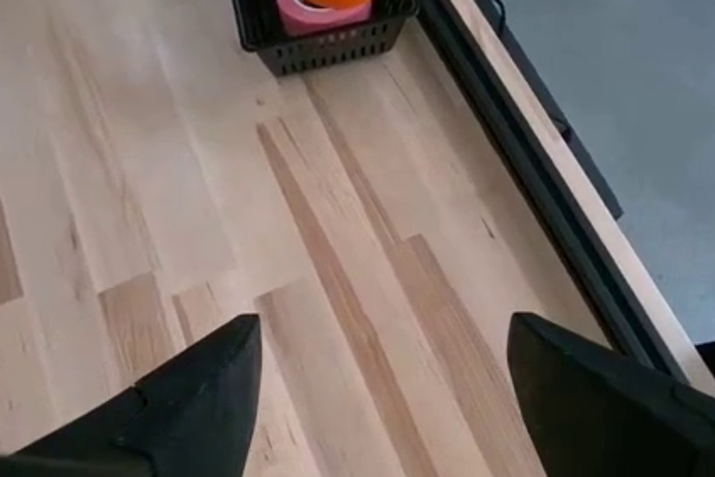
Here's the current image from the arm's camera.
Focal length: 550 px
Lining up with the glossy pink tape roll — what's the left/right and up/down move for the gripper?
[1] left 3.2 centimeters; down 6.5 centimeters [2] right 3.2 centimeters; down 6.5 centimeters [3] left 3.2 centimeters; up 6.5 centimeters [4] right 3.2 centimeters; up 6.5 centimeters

3

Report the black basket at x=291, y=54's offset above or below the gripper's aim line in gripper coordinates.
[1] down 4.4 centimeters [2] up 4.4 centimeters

2

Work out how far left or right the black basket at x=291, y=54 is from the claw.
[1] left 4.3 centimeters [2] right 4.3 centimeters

1

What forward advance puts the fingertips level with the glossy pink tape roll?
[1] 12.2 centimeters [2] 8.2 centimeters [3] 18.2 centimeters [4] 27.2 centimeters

4

